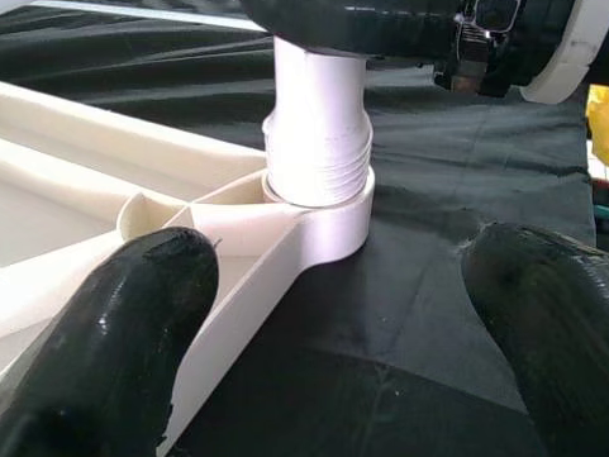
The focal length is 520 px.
Quick check: how far is the round threaded socket at (338, 228) from the spot at pixel (369, 225) (inches)?
1.7
How much distance separates the camera from the round threaded socket at (338, 228) (inches)?
10.4
In this photo, does the spot at pixel (279, 148) lie less than 7 inches from the point the shot was taken from?
No
